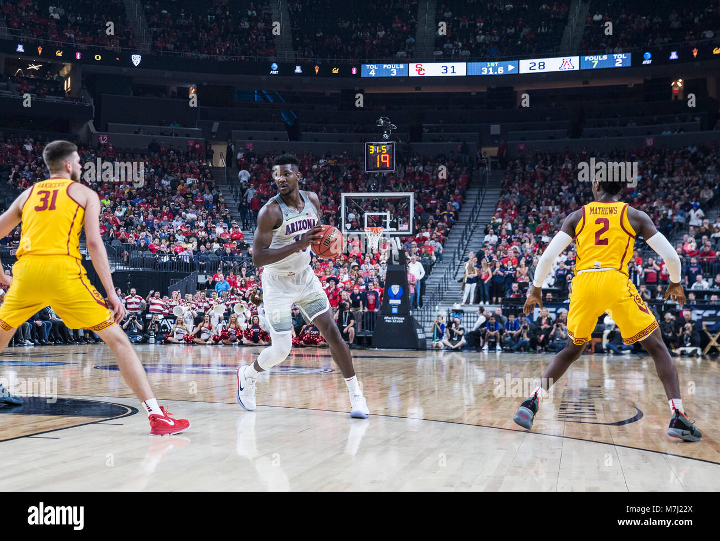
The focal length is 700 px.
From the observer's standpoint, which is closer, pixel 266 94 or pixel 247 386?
pixel 247 386

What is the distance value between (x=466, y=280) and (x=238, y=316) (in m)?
6.02

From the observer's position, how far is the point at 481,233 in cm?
2491

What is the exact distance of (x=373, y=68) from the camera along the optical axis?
100ft

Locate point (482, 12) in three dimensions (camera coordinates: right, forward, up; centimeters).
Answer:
(578, 3325, 1222)

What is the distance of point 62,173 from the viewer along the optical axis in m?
4.52

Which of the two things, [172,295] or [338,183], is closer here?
[172,295]

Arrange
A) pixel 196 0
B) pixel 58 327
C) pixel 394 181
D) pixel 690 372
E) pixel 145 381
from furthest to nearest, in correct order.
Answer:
pixel 196 0
pixel 394 181
pixel 58 327
pixel 690 372
pixel 145 381

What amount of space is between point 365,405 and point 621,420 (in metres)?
2.10

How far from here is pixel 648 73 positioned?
96.5ft

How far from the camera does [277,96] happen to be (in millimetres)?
34625

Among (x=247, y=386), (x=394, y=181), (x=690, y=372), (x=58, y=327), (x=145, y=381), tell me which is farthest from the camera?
(x=394, y=181)

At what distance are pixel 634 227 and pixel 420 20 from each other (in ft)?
99.9

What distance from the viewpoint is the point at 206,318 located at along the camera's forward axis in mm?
17812

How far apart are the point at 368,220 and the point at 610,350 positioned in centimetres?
787

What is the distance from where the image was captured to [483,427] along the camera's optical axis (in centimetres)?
530

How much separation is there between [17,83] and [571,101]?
24481 mm

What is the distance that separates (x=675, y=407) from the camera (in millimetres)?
4977

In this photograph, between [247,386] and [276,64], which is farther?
[276,64]

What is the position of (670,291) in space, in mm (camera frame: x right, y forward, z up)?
(2298, 5203, -158)

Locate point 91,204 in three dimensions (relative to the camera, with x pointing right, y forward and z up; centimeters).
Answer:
(-172, 450, 42)

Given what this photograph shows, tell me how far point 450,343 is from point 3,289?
33.2ft

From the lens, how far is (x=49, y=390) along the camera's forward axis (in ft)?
23.8
